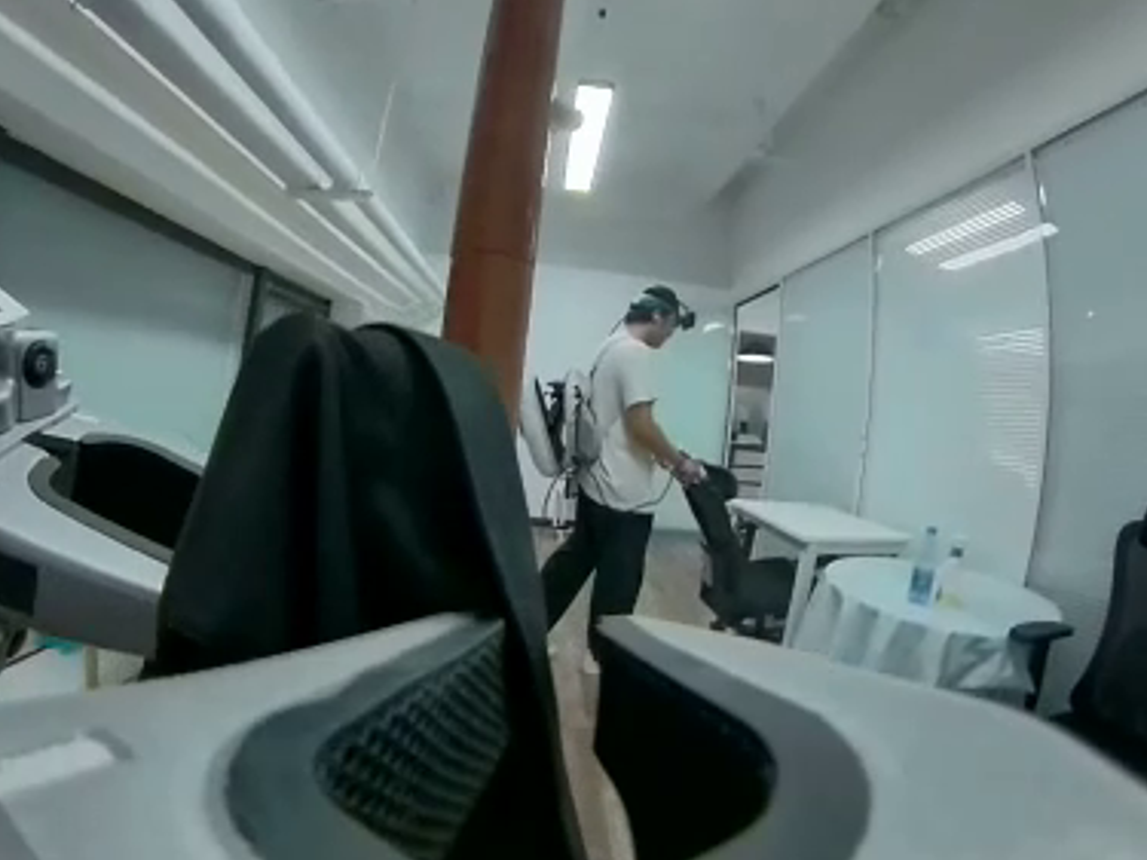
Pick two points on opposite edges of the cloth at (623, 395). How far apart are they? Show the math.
Real span ≈ 74.1 cm
Edge pixels: (623, 332), (623, 509)
Span in the image = 509 - 332 = 177 px
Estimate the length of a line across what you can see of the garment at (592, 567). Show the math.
Real span ≈ 40.5 cm
Edge pixels: (556, 548), (637, 592)
Span in the image = √((637 - 556)² + (592 - 548)²) = 92 px
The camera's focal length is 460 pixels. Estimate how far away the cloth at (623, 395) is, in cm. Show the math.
Distance = focal length × real span / span in the image = 460 × 74.1 / 177 = 192.6 cm
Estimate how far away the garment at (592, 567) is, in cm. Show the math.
Distance = focal length × real span / span in the image = 460 × 40.5 / 92 = 202.5 cm
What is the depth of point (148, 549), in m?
0.12
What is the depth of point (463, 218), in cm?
17.3
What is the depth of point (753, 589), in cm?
204.7
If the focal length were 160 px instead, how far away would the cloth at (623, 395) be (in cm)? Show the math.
Distance = focal length × real span / span in the image = 160 × 74.1 / 177 = 67.0 cm
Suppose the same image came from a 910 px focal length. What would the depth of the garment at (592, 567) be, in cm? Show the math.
Distance = focal length × real span / span in the image = 910 × 40.5 / 92 = 400.6 cm
